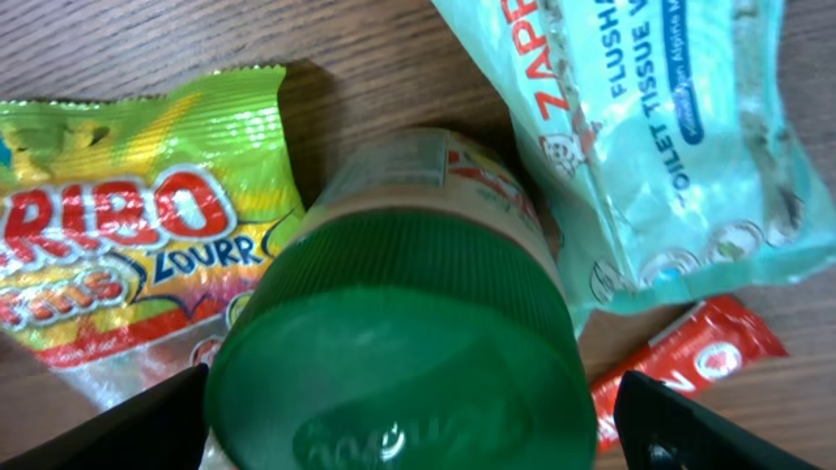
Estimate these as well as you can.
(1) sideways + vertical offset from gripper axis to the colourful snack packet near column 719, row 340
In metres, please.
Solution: 0.109 m to the right / 0.026 m down
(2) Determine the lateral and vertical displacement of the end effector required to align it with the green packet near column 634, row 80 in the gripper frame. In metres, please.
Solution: 0.045 m to the right / 0.064 m up
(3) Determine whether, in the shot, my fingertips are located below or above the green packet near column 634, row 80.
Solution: below
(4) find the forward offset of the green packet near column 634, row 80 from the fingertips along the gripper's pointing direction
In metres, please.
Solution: 0.021 m
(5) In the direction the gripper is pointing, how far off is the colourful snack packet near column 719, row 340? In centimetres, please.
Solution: 5.0 cm
